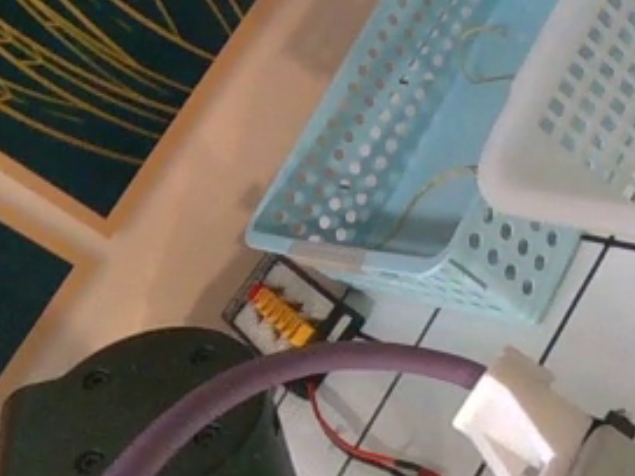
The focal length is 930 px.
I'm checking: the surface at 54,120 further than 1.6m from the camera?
No.
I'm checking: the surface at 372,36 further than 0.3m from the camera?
Yes.
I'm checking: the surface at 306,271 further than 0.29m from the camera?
Yes.
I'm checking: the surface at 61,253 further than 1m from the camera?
No.
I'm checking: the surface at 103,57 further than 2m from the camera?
No.
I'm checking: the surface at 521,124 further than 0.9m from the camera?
No.
